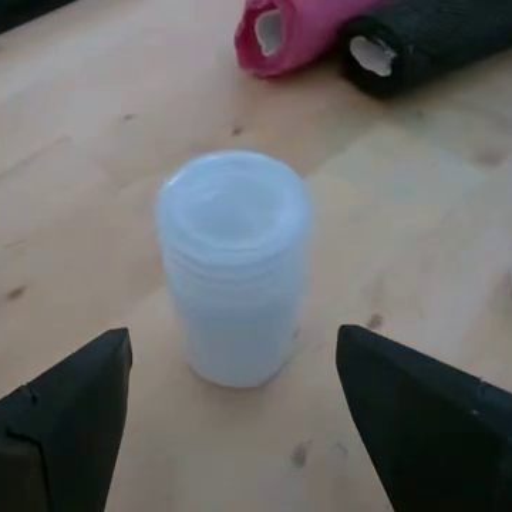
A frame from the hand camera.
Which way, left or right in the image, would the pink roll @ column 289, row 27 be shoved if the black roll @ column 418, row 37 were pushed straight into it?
Left

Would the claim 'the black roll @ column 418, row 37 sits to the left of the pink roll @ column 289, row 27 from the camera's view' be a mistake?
Yes

